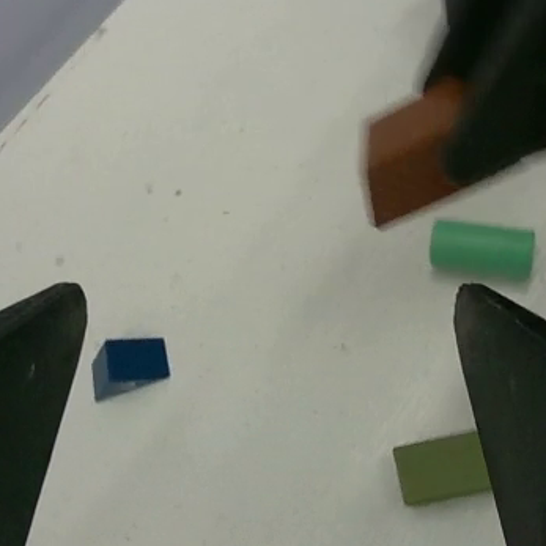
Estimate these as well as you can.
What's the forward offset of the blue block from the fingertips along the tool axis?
12.1 centimeters
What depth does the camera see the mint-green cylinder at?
37.0 centimeters
